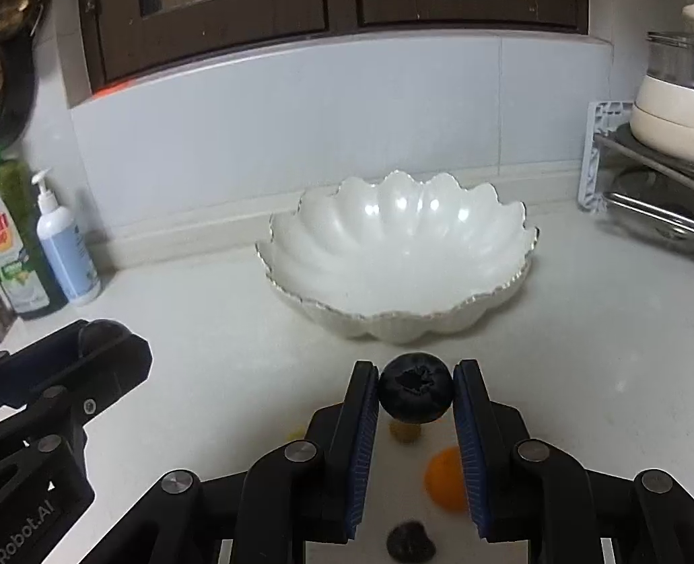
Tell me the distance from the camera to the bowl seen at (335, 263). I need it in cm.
48.6 cm
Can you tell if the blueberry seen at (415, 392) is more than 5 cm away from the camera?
yes
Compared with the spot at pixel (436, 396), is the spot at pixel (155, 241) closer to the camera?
no
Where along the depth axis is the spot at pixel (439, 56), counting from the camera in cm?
45.7 cm
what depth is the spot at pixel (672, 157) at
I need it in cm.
34.5 cm
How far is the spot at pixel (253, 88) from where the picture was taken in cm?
46.9 cm
